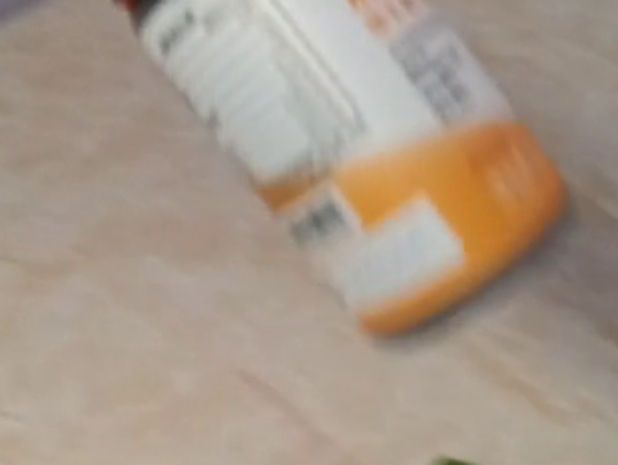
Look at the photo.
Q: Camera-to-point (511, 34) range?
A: approx. 24.8 in
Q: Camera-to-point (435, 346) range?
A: approx. 17.3 in
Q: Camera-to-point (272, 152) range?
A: approx. 7.7 in
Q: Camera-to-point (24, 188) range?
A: approx. 22.3 in
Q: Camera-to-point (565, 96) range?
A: approx. 22.5 in
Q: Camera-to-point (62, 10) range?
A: approx. 29.0 in
